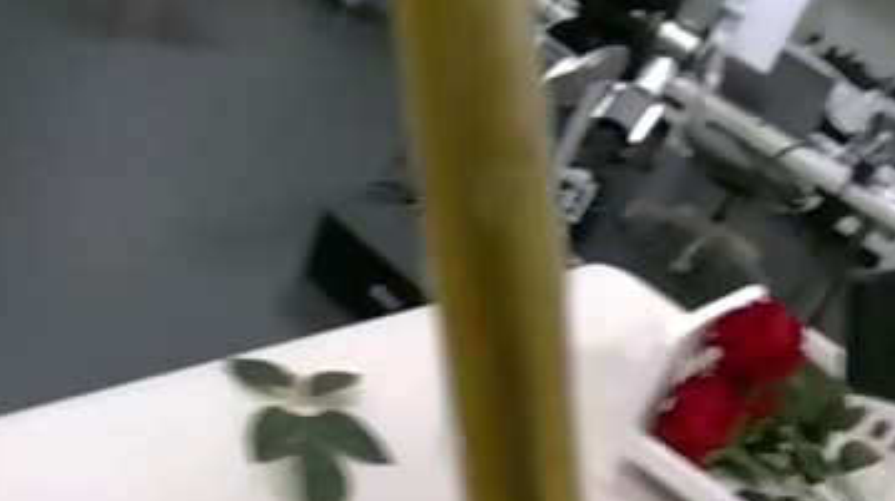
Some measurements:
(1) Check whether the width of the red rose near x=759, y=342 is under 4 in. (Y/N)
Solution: Y
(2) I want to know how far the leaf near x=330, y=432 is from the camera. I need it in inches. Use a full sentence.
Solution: Looking through the camera, the leaf near x=330, y=432 is about 25.4 in away.
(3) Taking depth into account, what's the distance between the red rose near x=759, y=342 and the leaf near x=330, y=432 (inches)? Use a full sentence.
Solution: A string stretched from the red rose near x=759, y=342 to the leaf near x=330, y=432 would measure 14.5 in.
